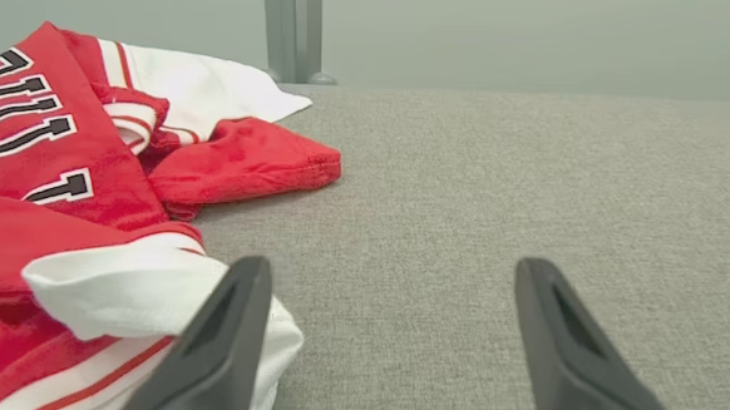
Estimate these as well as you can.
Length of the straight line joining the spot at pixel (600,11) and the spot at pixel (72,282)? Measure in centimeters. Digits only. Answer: 68.7
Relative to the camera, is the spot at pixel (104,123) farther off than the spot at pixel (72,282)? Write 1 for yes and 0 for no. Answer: 1
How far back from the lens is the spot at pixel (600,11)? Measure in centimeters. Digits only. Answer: 69.9
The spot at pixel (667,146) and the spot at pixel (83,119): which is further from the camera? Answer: spot at pixel (667,146)
